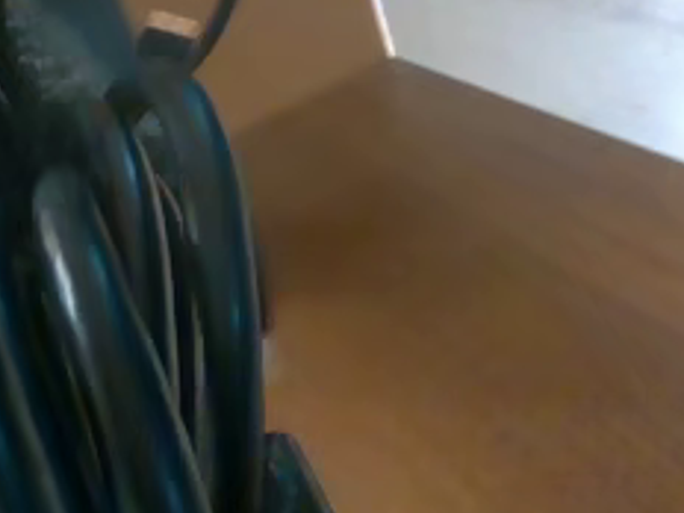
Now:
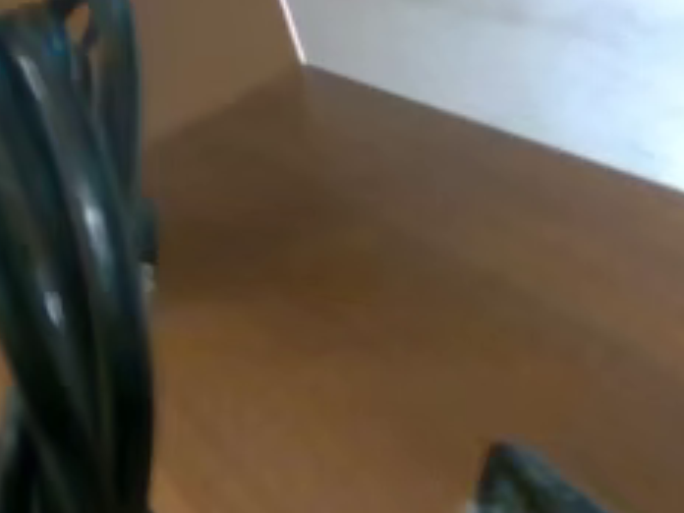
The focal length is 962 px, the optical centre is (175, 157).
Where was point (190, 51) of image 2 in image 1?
[272, 40]
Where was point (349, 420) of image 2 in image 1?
[444, 440]
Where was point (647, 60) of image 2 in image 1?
out of view
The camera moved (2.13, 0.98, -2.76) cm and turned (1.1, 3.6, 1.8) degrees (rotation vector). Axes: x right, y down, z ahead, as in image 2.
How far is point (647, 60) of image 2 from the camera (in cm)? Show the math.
In image 1: out of view, so can't triangulate
Estimated depth ≈ 67.7 cm
